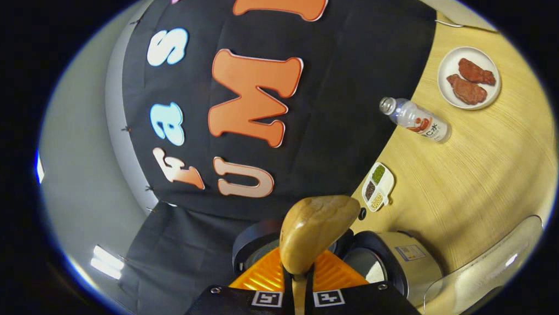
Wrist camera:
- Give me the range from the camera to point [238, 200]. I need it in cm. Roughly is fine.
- ~88 cm
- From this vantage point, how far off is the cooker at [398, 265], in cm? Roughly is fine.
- ~15 cm
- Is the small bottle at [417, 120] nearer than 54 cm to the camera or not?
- Yes
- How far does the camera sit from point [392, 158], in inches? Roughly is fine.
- ~19 in
